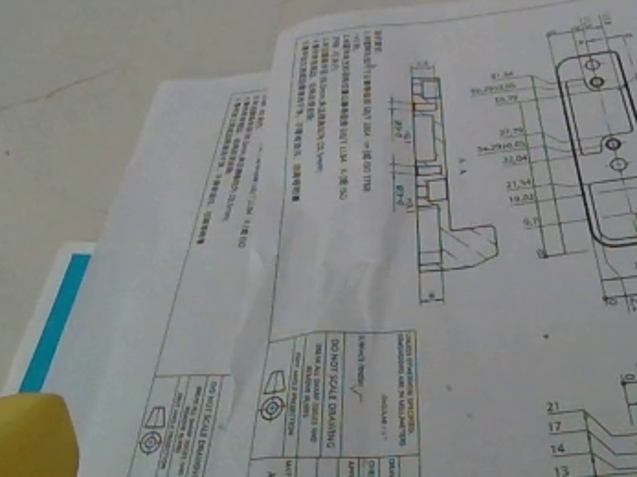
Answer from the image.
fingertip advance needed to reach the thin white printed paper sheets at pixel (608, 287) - 3.2in
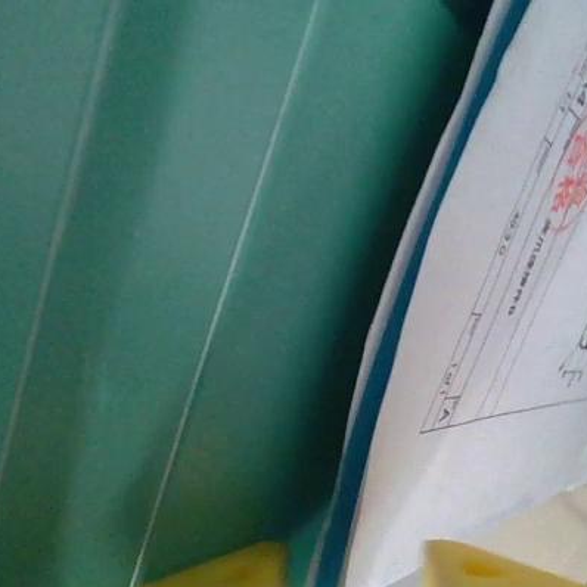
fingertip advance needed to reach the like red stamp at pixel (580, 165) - 2.1in
